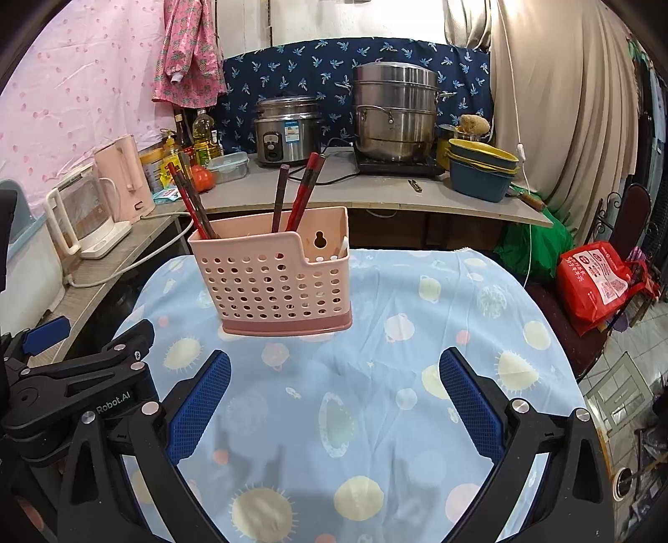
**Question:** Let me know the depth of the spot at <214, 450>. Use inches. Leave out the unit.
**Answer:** 8.4

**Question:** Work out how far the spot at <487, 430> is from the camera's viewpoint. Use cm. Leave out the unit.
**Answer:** 6.1

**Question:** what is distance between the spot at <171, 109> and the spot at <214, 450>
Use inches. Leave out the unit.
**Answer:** 49.8

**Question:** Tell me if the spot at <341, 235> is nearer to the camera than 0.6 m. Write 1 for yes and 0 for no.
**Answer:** 1

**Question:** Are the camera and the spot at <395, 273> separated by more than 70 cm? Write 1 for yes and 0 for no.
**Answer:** 0

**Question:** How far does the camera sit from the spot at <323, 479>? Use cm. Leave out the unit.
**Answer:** 19.6

